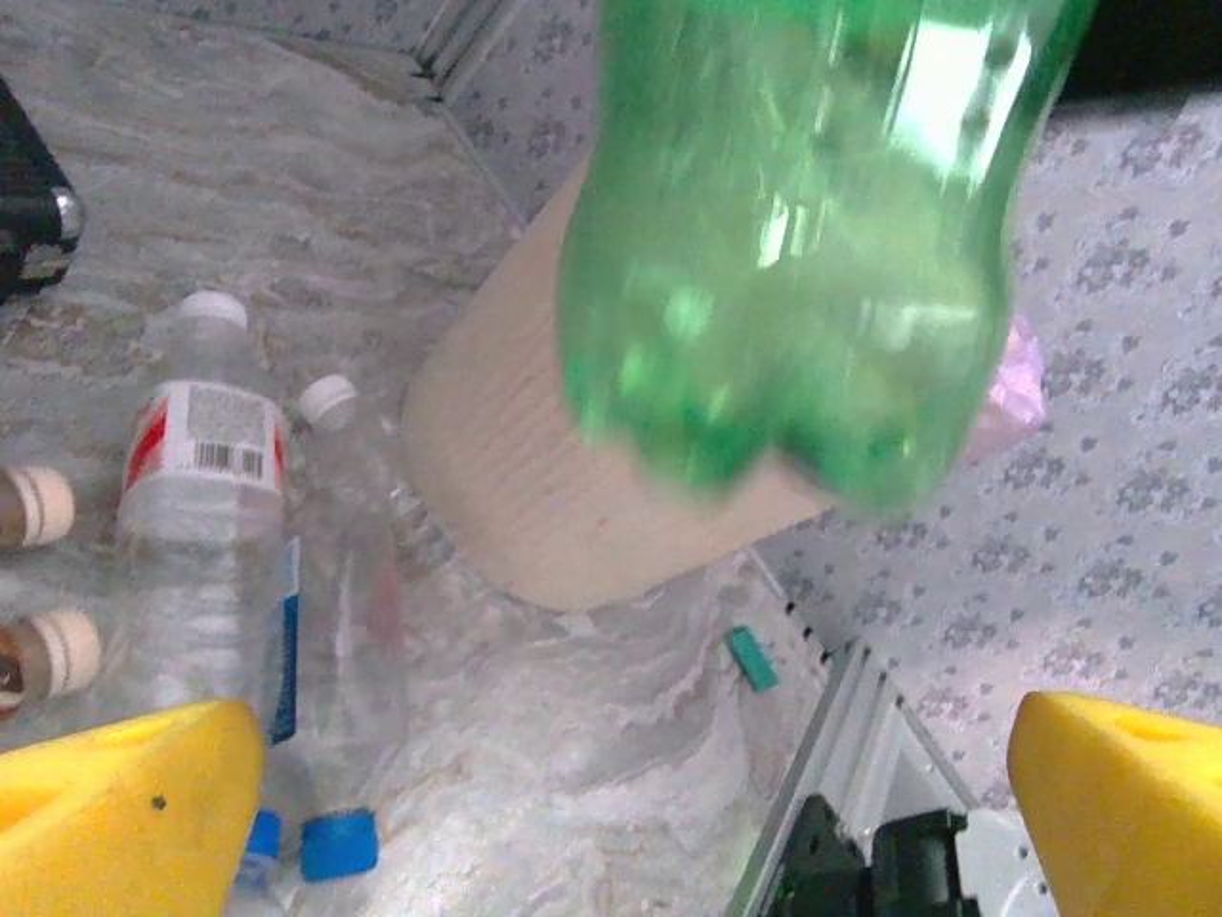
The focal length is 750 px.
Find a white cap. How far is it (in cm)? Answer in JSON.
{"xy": [333, 390], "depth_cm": 42.1}
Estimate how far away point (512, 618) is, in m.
0.47
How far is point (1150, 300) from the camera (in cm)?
55.5
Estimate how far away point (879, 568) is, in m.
0.73
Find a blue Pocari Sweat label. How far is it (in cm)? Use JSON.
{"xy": [287, 707], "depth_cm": 31.2}
